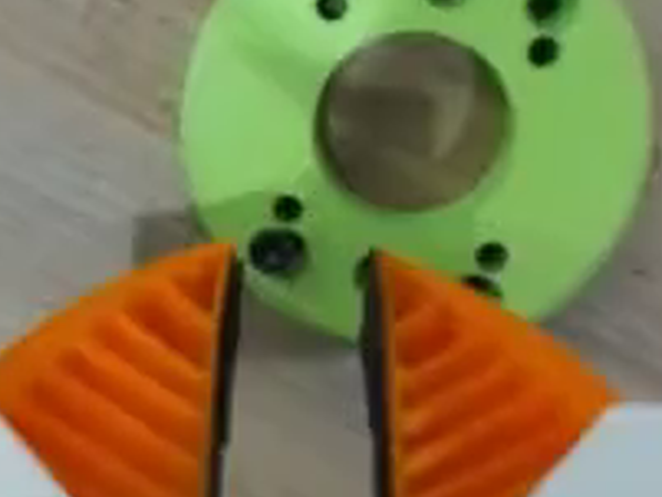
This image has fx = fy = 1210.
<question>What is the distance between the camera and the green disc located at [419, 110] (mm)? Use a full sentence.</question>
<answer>Looking through the camera, the green disc located at [419, 110] is about 246 millimeters away.</answer>
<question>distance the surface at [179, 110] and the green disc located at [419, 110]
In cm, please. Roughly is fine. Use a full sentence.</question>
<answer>Going straight from the surface at [179, 110] to the green disc located at [419, 110] covers 5 centimeters.</answer>
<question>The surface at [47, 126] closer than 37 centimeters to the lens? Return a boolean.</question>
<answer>true</answer>
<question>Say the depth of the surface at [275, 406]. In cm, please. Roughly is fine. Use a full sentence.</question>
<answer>From the viewpoint of this photo, the surface at [275, 406] is 26 centimeters away.</answer>
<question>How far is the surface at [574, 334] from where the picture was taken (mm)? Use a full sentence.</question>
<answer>The surface at [574, 334] lies at roughly 257 millimeters from the camera.</answer>
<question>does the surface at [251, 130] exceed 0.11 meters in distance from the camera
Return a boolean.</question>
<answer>true</answer>
